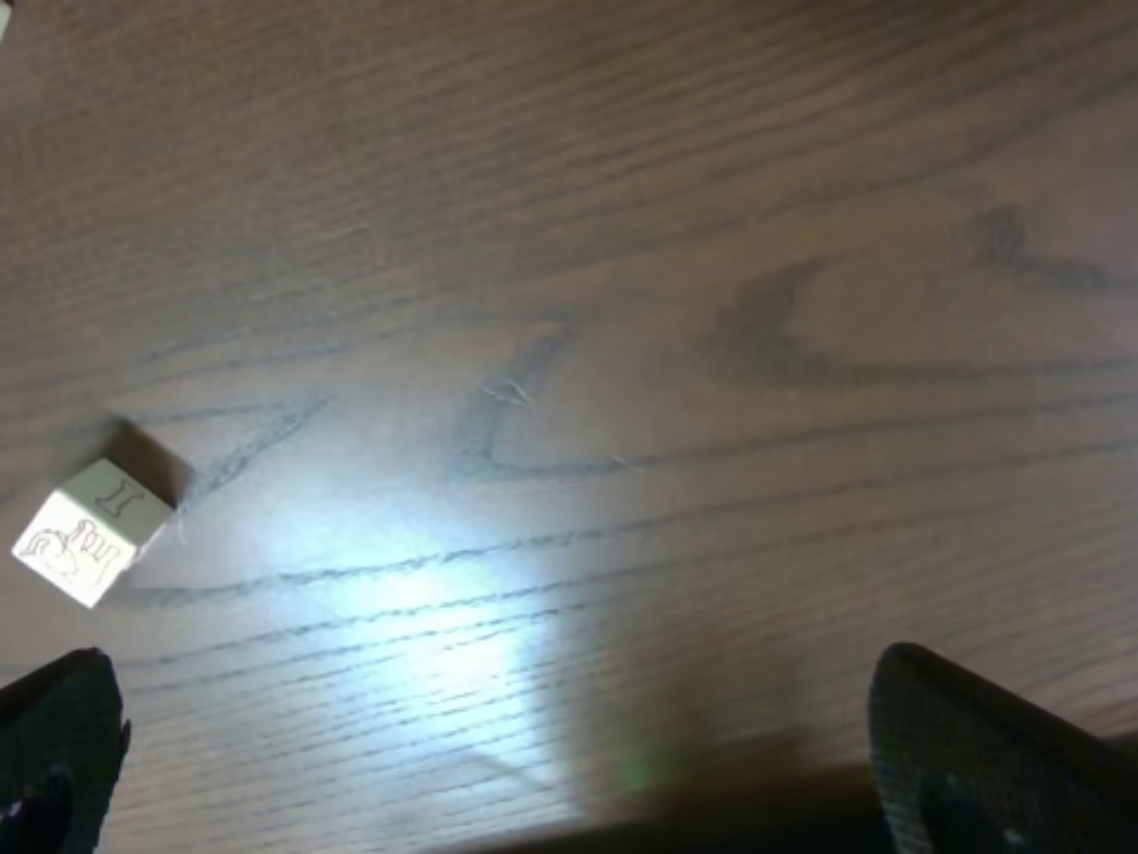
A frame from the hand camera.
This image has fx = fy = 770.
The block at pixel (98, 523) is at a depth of 9 inches.
